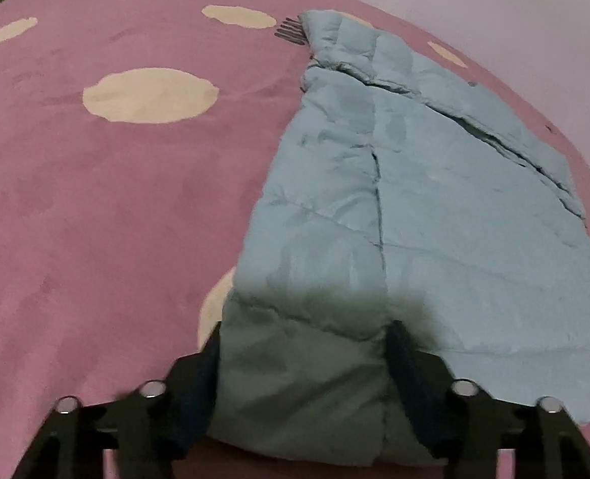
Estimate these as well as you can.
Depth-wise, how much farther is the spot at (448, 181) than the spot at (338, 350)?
3.4 inches
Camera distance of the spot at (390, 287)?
5.4 inches
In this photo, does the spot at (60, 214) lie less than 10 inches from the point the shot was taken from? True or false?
true
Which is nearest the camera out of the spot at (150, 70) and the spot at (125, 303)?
the spot at (125, 303)
